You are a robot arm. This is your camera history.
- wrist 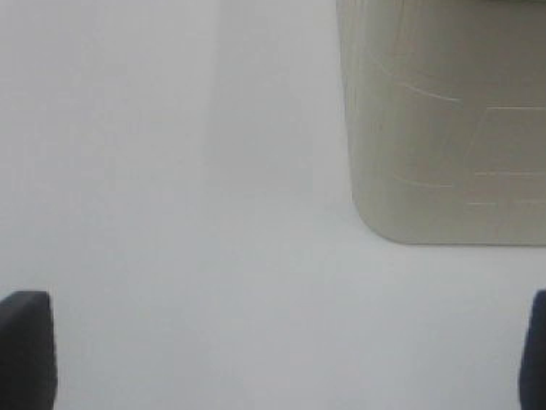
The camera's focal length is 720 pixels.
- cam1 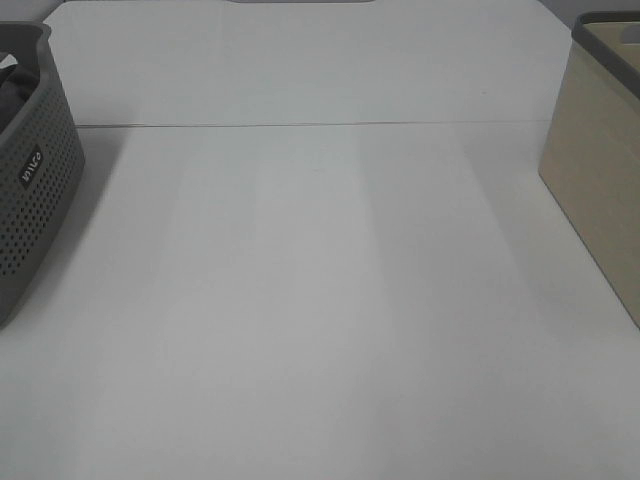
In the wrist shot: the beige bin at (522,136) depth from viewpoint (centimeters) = 32.5
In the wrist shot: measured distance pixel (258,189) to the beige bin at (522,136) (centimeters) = 16.4
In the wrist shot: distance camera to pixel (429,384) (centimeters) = 37.0
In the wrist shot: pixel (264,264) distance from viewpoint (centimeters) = 40.5
